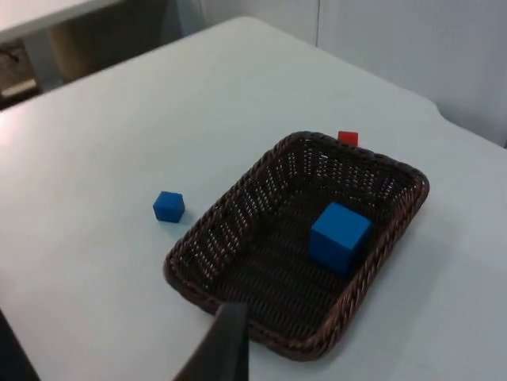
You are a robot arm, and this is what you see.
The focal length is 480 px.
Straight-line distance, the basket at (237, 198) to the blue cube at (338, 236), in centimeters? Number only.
12.4
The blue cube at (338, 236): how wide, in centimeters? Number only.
5.4
